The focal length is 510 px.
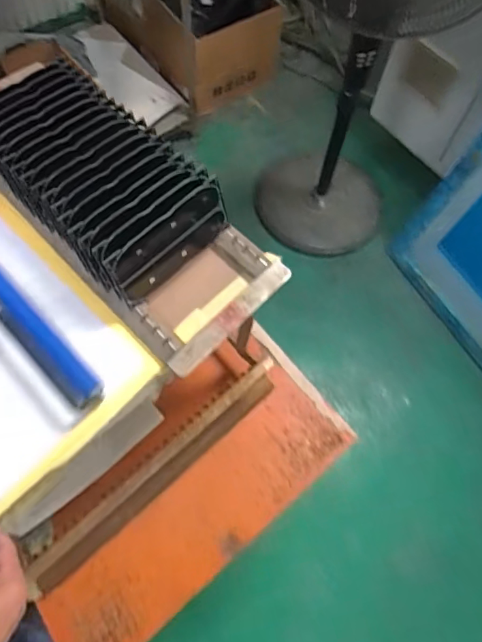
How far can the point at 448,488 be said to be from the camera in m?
1.337

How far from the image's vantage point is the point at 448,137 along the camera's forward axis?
54.90 inches

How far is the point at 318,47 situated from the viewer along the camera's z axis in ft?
6.306

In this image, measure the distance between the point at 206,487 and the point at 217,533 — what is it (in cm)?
5.8

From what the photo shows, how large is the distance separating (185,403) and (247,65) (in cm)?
136.4

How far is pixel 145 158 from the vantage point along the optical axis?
582mm

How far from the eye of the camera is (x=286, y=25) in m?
1.936

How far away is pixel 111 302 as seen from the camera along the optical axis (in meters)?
0.606

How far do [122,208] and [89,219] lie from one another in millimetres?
39

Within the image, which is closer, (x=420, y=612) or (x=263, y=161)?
(x=420, y=612)

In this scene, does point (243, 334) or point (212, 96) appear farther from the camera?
point (212, 96)

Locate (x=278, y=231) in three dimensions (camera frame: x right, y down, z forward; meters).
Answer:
(0.117, -0.290, 1.591)

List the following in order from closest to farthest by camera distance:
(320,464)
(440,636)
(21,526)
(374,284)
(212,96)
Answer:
(21,526)
(320,464)
(440,636)
(374,284)
(212,96)

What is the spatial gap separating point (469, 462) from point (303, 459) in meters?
0.772

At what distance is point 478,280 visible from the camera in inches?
53.12

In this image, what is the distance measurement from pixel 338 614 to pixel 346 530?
0.155 metres

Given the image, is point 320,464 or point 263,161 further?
point 263,161

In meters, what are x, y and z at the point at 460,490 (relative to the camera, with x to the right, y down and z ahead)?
(0.521, 0.389, 1.346)

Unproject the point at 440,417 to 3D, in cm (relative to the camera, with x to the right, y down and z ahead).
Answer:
(51.2, 23.6, 142.1)

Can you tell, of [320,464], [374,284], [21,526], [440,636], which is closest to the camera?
[21,526]

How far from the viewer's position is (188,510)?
2.494ft

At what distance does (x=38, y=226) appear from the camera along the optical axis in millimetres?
636

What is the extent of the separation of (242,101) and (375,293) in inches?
34.50
